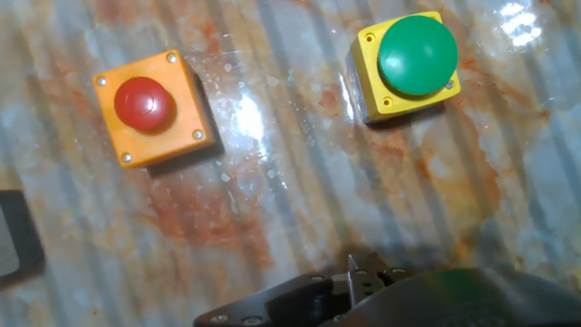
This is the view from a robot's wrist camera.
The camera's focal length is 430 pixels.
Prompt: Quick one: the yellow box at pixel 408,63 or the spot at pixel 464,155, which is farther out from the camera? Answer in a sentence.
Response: Between the spot at pixel 464,155 and the yellow box at pixel 408,63, the one lying at greater depth is the spot at pixel 464,155.

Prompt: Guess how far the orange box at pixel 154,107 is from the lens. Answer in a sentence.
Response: The camera depth at the orange box at pixel 154,107 is 12.7 inches.

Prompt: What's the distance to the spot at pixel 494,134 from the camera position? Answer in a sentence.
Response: From the viewpoint of this photo, the spot at pixel 494,134 is 16.3 inches away.

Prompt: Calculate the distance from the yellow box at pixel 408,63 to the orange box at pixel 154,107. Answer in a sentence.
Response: distance from the yellow box at pixel 408,63 to the orange box at pixel 154,107 is roughly 7.7 inches

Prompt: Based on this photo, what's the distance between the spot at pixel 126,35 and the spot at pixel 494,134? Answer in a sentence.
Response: Measured in 3D, the distance from the spot at pixel 126,35 to the spot at pixel 494,134 is 14.3 inches.

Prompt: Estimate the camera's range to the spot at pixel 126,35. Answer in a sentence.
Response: The distance between the lens and the spot at pixel 126,35 is 16.2 inches.

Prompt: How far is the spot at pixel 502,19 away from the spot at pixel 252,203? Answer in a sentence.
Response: The segment joining the spot at pixel 502,19 and the spot at pixel 252,203 has a length of 11.8 inches.

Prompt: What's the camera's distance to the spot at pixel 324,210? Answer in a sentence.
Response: The spot at pixel 324,210 is at a depth of 16.0 inches.

